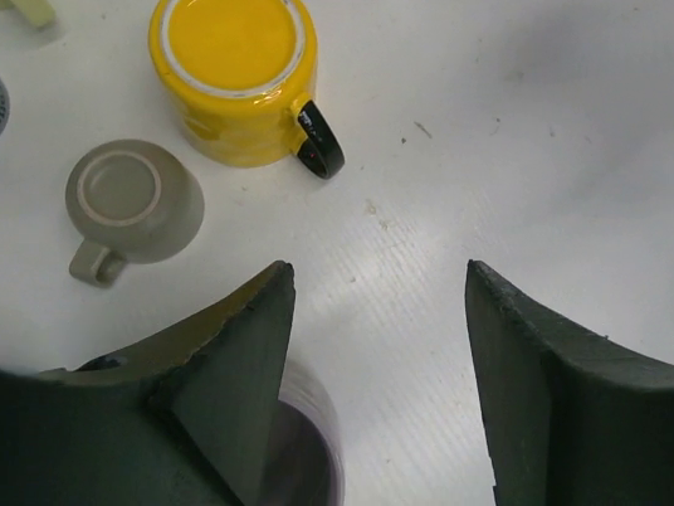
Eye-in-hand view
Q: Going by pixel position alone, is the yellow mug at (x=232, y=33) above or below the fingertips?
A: above
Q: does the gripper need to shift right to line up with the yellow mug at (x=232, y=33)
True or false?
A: false
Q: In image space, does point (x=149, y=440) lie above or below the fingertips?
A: below
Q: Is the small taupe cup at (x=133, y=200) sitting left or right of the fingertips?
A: left
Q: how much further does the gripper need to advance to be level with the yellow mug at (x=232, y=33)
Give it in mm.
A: 141 millimeters
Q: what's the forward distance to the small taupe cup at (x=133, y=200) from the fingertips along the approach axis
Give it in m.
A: 0.079 meters
